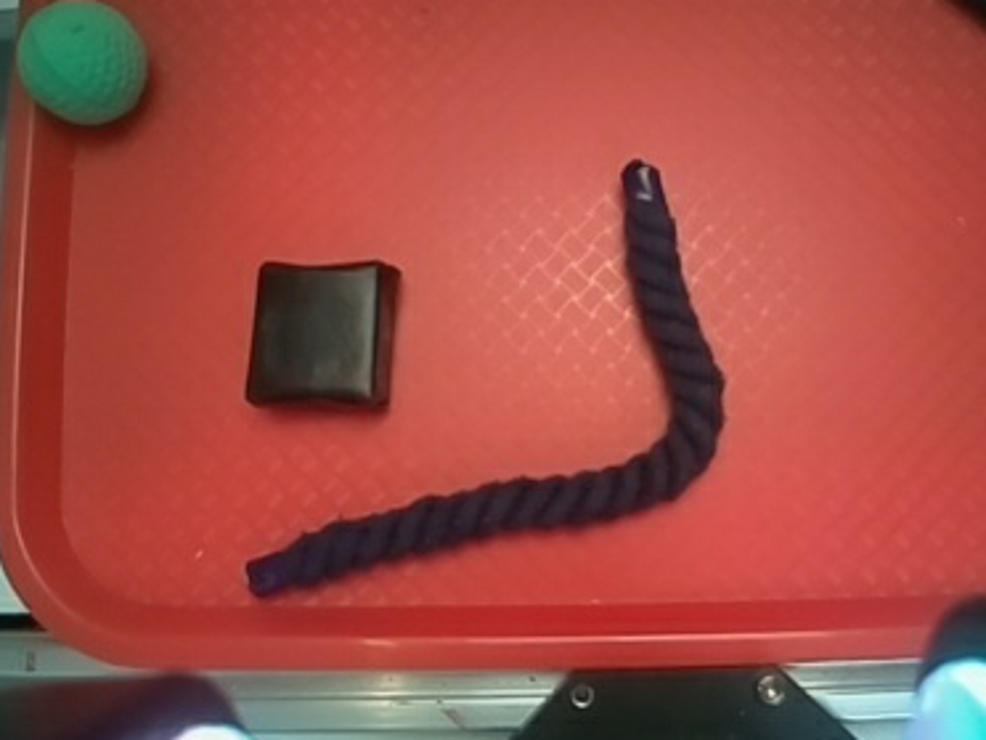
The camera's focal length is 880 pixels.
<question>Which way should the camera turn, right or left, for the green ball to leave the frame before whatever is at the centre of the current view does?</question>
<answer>right</answer>
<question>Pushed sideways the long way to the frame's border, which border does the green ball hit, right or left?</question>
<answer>right</answer>
